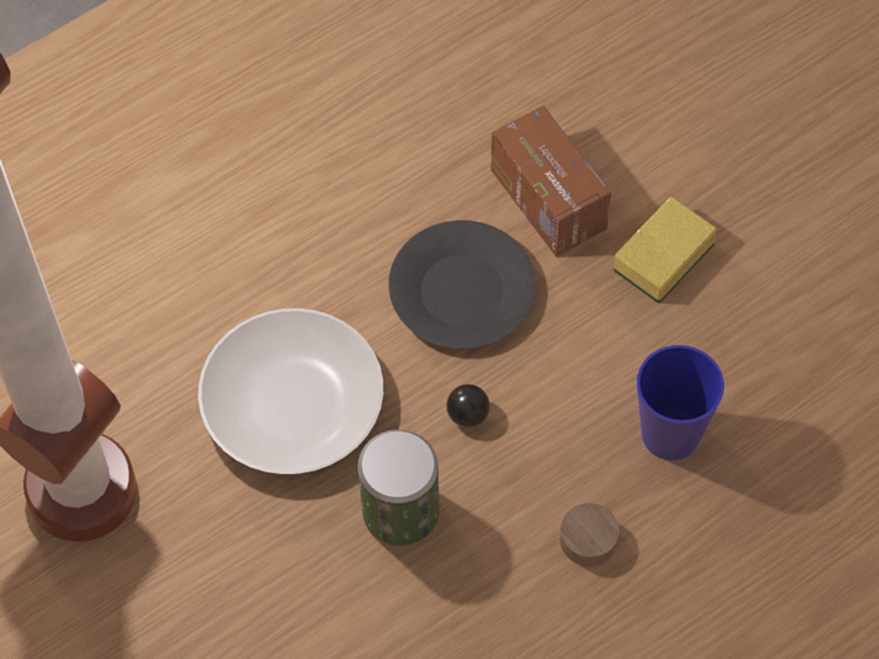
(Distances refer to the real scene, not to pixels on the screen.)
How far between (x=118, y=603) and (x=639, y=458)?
0.519 m

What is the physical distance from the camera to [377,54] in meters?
2.424

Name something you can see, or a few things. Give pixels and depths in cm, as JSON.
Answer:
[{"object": "can", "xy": [399, 486], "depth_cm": 206.5}, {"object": "cylinder", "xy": [589, 535], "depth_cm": 213.4}]

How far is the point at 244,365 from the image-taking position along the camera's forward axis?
223.7 cm

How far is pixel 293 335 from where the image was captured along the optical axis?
2.247 m

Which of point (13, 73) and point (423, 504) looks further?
point (13, 73)

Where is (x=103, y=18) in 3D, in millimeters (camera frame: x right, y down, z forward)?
(-364, -337, 2449)

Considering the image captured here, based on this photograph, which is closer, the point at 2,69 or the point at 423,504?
the point at 2,69

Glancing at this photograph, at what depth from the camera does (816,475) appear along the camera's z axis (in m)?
2.187

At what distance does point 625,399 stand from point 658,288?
0.118 m

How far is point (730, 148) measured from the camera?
236.5cm

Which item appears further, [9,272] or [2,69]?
[9,272]

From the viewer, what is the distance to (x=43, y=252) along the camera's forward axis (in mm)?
2311

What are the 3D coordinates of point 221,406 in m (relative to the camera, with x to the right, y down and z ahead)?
(-0.214, 0.075, 2.210)

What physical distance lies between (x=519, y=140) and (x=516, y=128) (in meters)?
0.015

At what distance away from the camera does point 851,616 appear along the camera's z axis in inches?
83.41

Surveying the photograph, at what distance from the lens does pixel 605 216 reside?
229.2 centimetres

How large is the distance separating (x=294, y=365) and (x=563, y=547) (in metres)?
0.328
